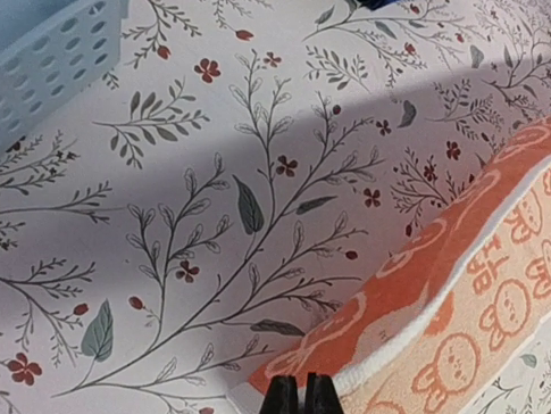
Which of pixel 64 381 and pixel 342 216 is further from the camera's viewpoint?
pixel 342 216

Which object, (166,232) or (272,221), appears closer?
(166,232)

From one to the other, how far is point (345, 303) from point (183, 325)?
0.320 ft

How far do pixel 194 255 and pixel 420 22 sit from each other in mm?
279

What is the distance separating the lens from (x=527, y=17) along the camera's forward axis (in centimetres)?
38.7

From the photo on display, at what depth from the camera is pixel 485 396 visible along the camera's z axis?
0.252 m

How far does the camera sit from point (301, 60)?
0.839ft

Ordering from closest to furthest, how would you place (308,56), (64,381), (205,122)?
(64,381) < (205,122) < (308,56)

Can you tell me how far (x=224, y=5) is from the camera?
245mm

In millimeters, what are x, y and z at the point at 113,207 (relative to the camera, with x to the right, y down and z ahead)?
(-89, 1, 200)

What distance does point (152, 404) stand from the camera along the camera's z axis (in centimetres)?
18.5

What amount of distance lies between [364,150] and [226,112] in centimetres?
9.6

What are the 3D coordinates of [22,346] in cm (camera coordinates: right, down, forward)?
(-13.6, 7.5, 16.9)

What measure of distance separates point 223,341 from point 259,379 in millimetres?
29

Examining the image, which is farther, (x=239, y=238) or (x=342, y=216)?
(x=342, y=216)

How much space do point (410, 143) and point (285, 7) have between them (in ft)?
0.453

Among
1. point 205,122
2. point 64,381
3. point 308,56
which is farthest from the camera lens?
point 308,56

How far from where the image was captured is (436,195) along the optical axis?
10.64 inches

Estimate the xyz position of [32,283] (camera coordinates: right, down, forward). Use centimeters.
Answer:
(-13.0, 4.2, 17.8)

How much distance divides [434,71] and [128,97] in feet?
0.799

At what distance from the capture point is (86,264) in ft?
0.622

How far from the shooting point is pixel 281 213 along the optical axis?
229 mm

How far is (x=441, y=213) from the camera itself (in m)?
0.268
